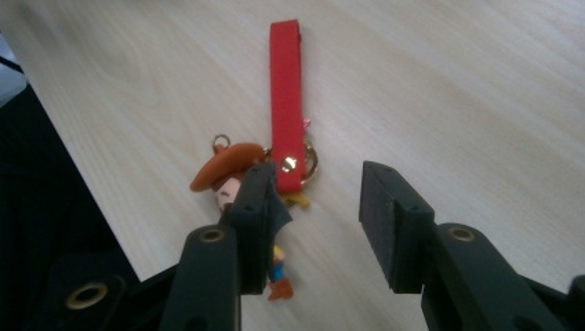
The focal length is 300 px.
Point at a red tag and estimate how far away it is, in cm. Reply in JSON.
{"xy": [287, 126], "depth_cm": 15.4}
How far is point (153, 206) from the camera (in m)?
0.169
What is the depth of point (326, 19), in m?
0.189
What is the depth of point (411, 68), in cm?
16.7
